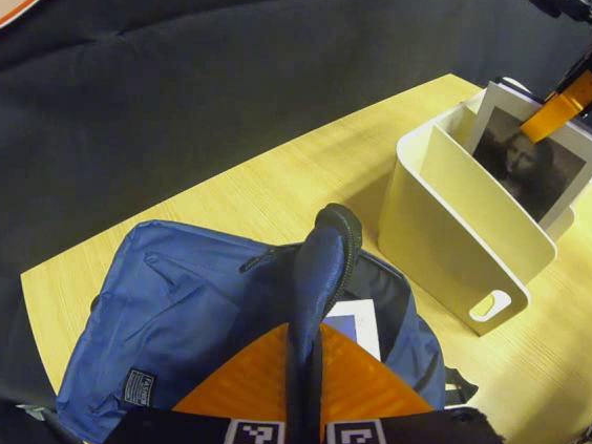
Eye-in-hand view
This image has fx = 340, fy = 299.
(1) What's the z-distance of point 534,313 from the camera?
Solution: 39.0 centimeters or so.
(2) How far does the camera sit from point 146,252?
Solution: Its depth is about 35.4 centimeters.
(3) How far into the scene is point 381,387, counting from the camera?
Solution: It's about 9.3 centimeters away.
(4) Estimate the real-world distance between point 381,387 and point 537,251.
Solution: Close to 35.6 centimeters.
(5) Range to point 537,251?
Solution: I'd estimate 33.0 centimeters.
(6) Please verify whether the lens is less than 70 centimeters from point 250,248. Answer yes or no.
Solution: yes
